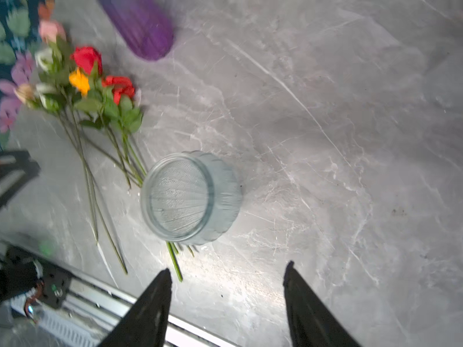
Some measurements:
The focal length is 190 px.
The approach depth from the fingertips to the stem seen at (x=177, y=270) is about 7.4 inches.
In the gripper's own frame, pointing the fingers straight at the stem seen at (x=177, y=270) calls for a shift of 3.5 inches left and 9.6 inches down.
